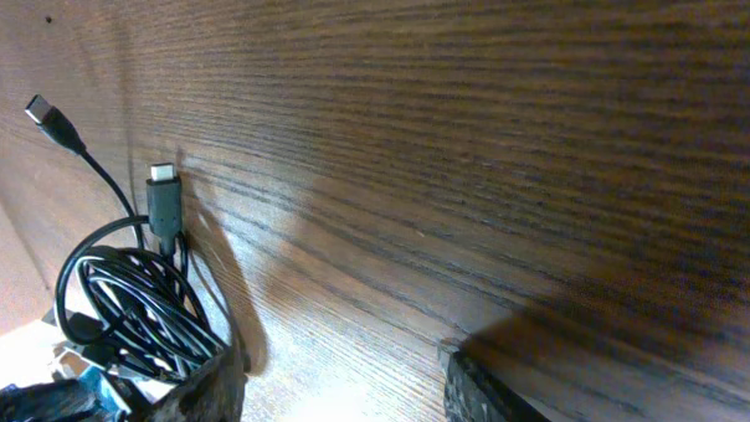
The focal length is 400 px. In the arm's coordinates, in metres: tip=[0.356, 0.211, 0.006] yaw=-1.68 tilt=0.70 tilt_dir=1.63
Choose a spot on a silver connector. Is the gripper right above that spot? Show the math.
Silver connector: pixel (163, 171)
Going straight down, the gripper lands at: (393, 326)
Gap right in the image ≈ -0.108 m
Gap up in the image ≈ 0.015 m
Image right, in the arm's axes = (cos(yaw), sin(yaw)) = (cos(-1.68), sin(-1.68)) = (-0.109, -0.994)
Image up, in the arm's axes = (-sin(yaw), cos(yaw)) = (0.994, -0.109)
Move = gap right × image right + gap up × image up = -0.108 × (-0.109, -0.994) + 0.015 × (0.994, -0.109) = (0.027, 0.106) m
Target = tip + move = (0.356, 0.211) + (0.027, 0.106) = (0.383, 0.317) m
Length of the move = √(0.027² + 0.106²) = 0.109 m
Lined up (within 0.02 m)? 0.109 ≥ 0.02, so no
